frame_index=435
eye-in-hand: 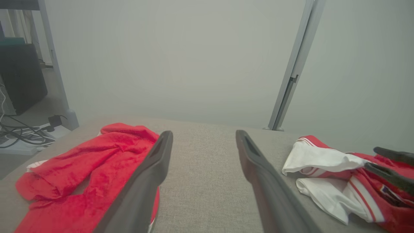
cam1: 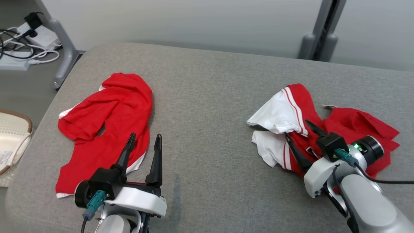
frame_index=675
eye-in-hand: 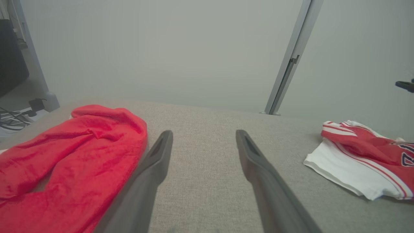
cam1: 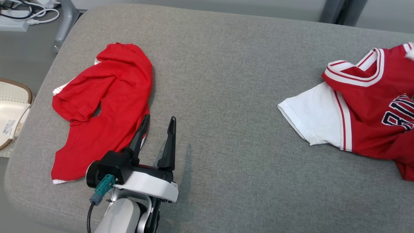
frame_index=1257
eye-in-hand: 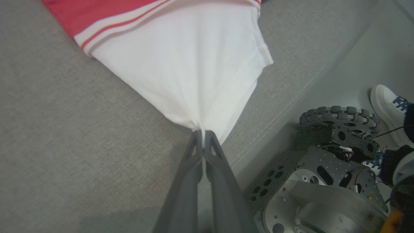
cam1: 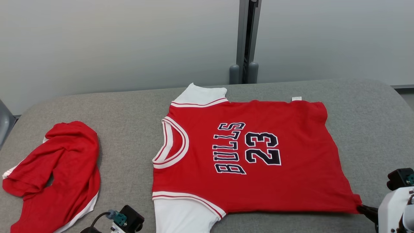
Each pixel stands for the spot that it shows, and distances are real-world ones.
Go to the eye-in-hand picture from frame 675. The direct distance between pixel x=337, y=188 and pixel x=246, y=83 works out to 20.1 inches.
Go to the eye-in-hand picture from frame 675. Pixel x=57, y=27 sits 20.6 inches from the camera.
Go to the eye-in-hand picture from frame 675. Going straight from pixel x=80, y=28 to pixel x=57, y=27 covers 3.2 inches.
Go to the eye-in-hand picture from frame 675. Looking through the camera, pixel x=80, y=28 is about 20.9 inches away.
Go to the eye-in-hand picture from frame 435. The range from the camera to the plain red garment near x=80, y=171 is 8.8 inches.
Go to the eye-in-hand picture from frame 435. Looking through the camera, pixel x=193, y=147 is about 13.2 inches away.
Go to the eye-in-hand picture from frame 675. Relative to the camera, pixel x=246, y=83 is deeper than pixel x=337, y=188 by 17.3 inches.
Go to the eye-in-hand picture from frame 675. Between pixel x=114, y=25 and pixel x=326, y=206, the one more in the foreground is pixel x=326, y=206.
